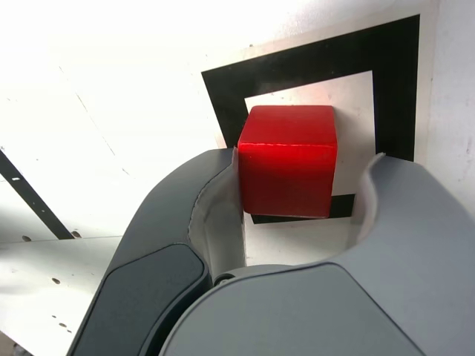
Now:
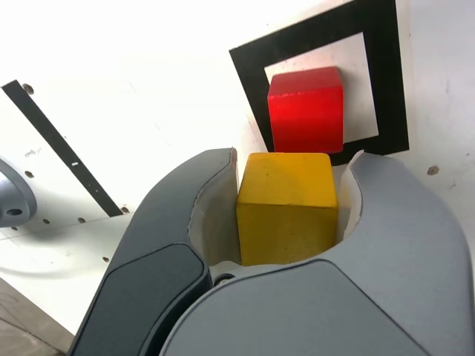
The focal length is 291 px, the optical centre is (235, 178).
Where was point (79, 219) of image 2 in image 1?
[23, 237]
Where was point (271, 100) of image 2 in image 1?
[244, 150]
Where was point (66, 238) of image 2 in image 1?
[9, 254]
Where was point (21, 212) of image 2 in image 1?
out of view
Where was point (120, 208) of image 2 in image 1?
[71, 231]
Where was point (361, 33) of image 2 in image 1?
[369, 72]
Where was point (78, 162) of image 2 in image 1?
[19, 178]
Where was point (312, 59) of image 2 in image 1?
[305, 95]
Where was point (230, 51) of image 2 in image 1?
[202, 73]
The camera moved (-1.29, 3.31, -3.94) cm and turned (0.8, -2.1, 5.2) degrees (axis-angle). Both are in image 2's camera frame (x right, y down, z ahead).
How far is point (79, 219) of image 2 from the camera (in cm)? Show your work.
In image 1: (23, 237)
Lens distortion: small
Corrected for the turn = (23, 237) rotated by (-0.8, 2.1, -5.2) degrees = (44, 258)
Disparity in y = 258 - 219 = 39 px
Pixels from centre = 258 - 178 = 80 px
Depth = (focal length * move down - pixels from centre * move ahead) / disparity = (291 * 3.31 - 80 * (-3.94)) / 39 = (963.21 - (-315.2)) / 39 = 1278.41 / 39 = 32.8 cm
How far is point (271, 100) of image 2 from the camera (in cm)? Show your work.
In image 1: (244, 150)
Lens distortion: small
Corrected for the turn = (244, 150) rotated by (-0.8, 2.1, -5.2) degrees = (252, 153)
Disparity in y = 153 - 100 = 53 px
Pixels from centre = 153 - 178 = -25 px
Depth = (focal length * move down - pixels from centre * move ahead) / disparity = (291 * 3.31 - (-25) * (-3.94)) / 53 = (963.21 - 98.5) / 53 = 864.71 / 53 = 16.3 cm
